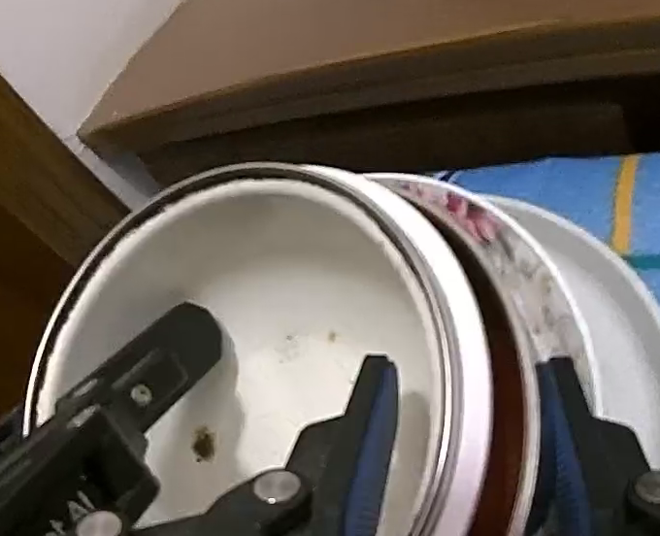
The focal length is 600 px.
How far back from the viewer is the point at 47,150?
38.3 cm

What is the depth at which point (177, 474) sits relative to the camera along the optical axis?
15.9cm

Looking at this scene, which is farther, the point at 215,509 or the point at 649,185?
the point at 649,185

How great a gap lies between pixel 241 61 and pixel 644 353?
0.26 meters

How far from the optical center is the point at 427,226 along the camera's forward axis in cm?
11.0

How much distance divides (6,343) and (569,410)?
0.60 meters

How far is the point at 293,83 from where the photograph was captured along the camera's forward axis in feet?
0.91

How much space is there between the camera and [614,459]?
80 millimetres

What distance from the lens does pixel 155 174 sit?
429 millimetres

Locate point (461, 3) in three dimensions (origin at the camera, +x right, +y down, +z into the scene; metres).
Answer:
(0.053, -0.113, 0.232)

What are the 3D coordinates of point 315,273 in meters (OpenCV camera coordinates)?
(-0.004, 0.001, 0.149)

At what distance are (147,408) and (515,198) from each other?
151 millimetres

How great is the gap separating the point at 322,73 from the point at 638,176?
14.7 centimetres

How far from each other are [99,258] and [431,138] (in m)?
0.17

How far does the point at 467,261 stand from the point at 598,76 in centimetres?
14.0

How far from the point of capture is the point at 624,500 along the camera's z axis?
0.07 m

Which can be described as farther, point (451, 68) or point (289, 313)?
point (451, 68)

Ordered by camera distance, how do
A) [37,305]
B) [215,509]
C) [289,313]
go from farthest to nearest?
1. [37,305]
2. [289,313]
3. [215,509]

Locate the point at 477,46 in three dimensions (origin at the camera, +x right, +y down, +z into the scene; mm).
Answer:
(55, -87, 215)

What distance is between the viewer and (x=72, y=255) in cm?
40.8

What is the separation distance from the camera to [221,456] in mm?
163

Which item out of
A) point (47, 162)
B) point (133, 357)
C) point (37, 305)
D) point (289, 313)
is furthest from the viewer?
point (37, 305)

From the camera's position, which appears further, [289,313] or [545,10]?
[545,10]
